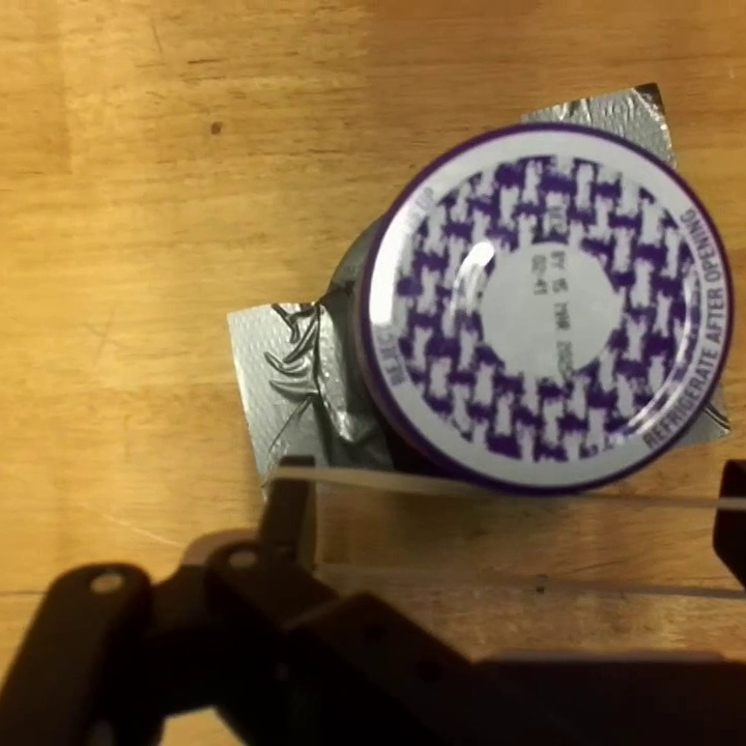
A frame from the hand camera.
the patterned lid width estimate (cm) = 6.4
depth to the patterned lid (cm) = 13.3
